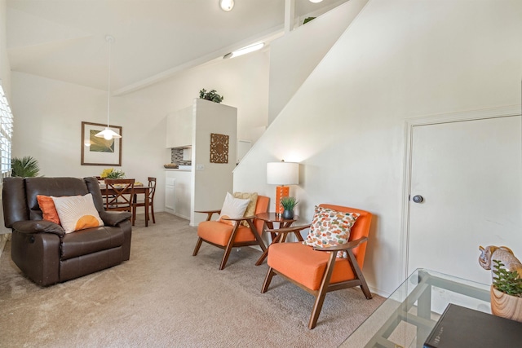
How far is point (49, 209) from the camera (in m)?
2.484
